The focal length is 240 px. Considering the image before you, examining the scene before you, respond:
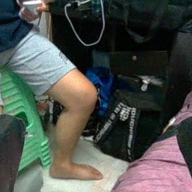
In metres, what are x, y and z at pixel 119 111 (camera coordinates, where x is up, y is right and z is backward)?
(-0.072, 0.103, -1.057)

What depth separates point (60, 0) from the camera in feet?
4.03

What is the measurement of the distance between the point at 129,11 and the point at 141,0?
6.1cm

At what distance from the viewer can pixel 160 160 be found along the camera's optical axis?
590 mm

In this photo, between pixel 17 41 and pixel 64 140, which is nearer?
pixel 17 41

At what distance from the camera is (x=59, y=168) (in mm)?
977

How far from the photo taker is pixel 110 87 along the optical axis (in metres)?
1.18

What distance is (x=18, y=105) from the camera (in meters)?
0.92

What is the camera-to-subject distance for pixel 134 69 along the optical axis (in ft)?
3.43

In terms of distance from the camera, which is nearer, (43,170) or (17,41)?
(17,41)

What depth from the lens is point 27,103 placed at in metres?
0.94

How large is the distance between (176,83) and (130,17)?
34.9cm

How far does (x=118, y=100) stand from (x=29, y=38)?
478 millimetres

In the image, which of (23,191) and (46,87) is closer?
(46,87)

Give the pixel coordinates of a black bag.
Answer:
(122, 129)

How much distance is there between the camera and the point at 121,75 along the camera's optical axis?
1.10 m

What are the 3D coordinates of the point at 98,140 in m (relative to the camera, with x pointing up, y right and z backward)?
(-0.216, 0.014, -1.133)

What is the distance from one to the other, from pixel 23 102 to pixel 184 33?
0.66m

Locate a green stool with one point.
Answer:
(29, 129)
